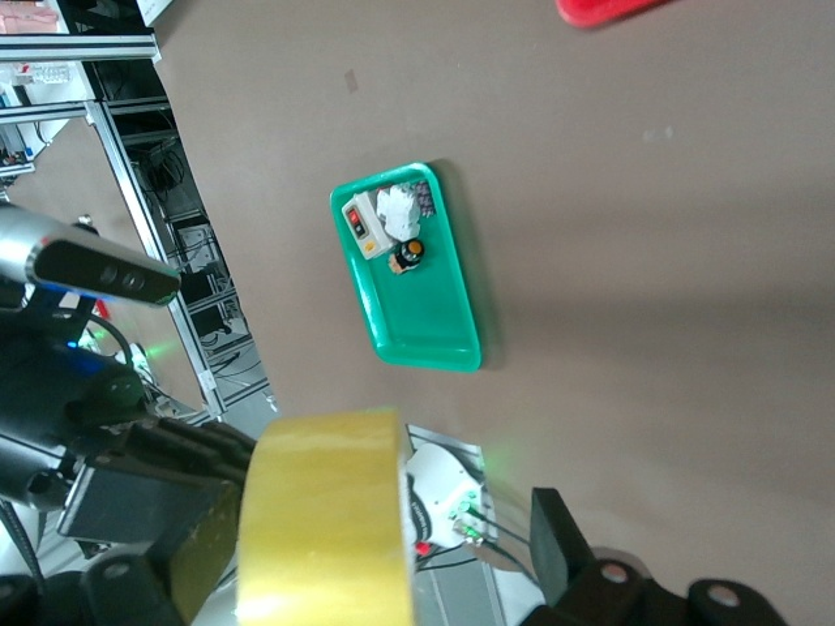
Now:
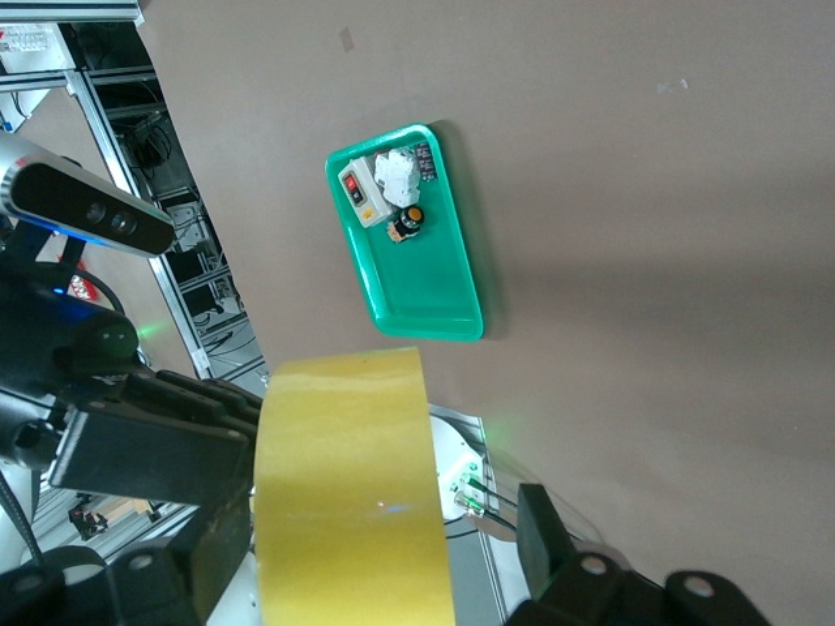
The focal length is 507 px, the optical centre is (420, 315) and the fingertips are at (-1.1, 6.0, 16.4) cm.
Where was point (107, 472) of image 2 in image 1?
[110, 522]
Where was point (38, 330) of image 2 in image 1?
[52, 385]
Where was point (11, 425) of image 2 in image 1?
[25, 473]
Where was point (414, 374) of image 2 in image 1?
[390, 436]
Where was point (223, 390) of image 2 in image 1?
[220, 436]
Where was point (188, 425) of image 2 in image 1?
[185, 477]
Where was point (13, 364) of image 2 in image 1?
[29, 417]
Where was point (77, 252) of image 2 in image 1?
[89, 306]
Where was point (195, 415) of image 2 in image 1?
[192, 463]
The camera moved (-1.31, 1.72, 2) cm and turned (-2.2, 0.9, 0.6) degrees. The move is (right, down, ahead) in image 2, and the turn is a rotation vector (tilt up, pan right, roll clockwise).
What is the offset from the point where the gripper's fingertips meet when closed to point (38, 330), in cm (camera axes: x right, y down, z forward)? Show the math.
Match in image 1: (52, 385)
Lens distortion: small
With the camera's turn undone = (52, 385) rotated by (2.2, -0.9, -0.6) degrees = (42, 370)
Shift in y = 370 - 330 = 40 px
Pixels from centre = 370 - 315 = 55 px
Depth = (focal length * move down - pixels from centre * move ahead) / shift = (507 * 1.72 - 55 * 2) / 40 = (872.04 - 110) / 40 = 762.04 / 40 = 19.1 cm
Right of the camera ≈ -14.6 cm
Down from the camera ≈ 0.6 cm
From the fingertips = (right, down, depth) - fingertips = (-14.6, 0.6, 19.1) - (-1.1, 6.0, 16.4) = (-13.5, -5.4, 2.7) cm
Would the fingertips close on that exact spot? no
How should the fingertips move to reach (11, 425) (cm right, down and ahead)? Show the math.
Match in image 1: (25, 473)
Lens distortion: small
With the camera's turn undone = (25, 473) rotated by (2.2, -0.9, -0.6) degrees = (18, 458)
Shift in y = 458 - 425 = 33 px
Pixels from centre = 458 - 315 = 143 px
Depth = (focal length * move down - pixels from centre * move ahead) / shift = (507 * 1.72 - 143 * 2) / 33 = (872.04 - 286) / 33 = 586.04 / 33 = 17.8 cm
Right of the camera ≈ -14.6 cm
Down from the camera ≈ 3.9 cm
From the fingertips = (right, down, depth) - fingertips = (-14.6, 3.9, 17.8) - (-1.1, 6.0, 16.4) = (-13.5, -2.1, 1.4) cm
Would the fingertips close on that exact spot? no
